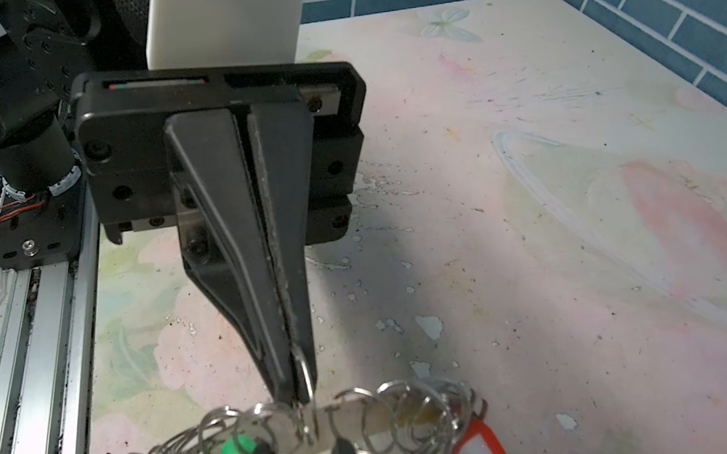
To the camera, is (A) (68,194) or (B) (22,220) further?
(A) (68,194)

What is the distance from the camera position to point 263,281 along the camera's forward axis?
0.10 meters

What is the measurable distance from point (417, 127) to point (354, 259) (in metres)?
0.19

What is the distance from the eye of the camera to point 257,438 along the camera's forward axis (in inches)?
4.10

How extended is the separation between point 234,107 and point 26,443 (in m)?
0.27

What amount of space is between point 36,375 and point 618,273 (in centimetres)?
46.0

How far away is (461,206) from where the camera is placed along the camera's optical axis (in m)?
0.42

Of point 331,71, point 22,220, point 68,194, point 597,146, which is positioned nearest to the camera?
point 331,71

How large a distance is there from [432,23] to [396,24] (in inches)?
2.19

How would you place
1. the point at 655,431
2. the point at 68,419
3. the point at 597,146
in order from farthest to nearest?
the point at 597,146 → the point at 655,431 → the point at 68,419

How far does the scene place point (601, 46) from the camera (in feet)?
2.12

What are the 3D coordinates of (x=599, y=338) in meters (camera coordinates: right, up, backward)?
(0.171, -0.077, -0.352)

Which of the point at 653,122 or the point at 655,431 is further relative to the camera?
the point at 653,122

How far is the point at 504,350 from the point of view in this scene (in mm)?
335

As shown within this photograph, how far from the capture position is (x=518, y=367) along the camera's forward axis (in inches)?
12.90

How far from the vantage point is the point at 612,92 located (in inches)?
22.65

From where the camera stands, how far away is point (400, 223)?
40.1cm

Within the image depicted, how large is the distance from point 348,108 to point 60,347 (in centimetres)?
28.8

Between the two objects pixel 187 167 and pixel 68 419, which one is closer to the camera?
pixel 187 167

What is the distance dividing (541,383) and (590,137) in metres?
0.30

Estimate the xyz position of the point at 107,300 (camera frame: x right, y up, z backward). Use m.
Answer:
(-0.206, -0.056, -0.316)

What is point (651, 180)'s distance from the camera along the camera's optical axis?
0.48 meters

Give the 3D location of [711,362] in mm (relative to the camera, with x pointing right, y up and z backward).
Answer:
(246, -91, -353)
